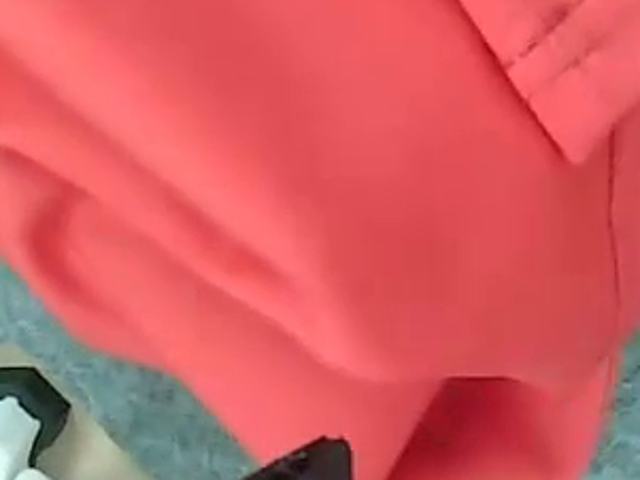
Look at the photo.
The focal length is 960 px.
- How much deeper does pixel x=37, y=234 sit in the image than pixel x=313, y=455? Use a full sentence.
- The distance from the camera to pixel x=37, y=234 exceeds that to pixel x=313, y=455 by 6.1 centimetres.
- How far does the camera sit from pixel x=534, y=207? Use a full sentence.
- The camera sees pixel x=534, y=207 at a depth of 15.5 centimetres.
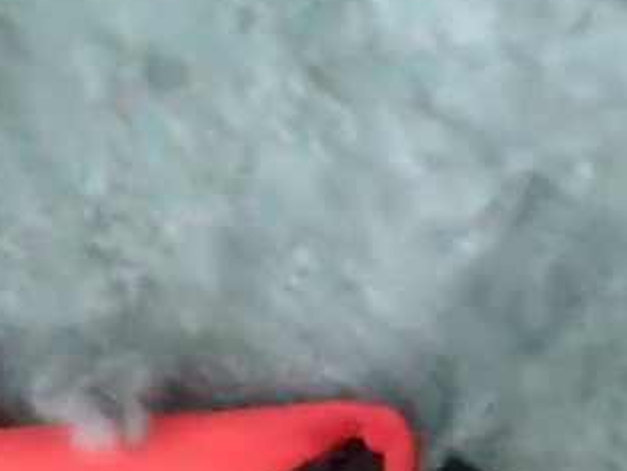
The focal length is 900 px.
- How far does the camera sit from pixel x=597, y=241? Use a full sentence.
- The camera sees pixel x=597, y=241 at a depth of 8.9 centimetres.
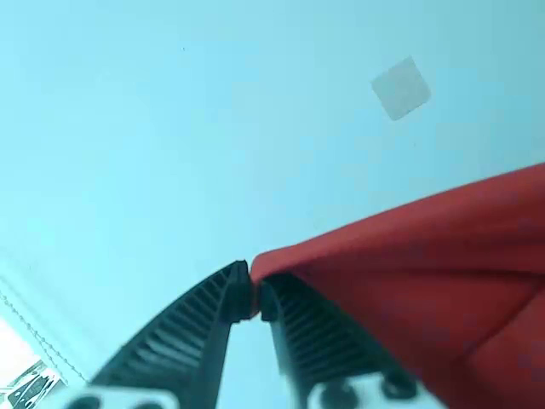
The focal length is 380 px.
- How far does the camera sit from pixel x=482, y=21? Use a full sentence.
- The camera sees pixel x=482, y=21 at a depth of 33.7 centimetres.
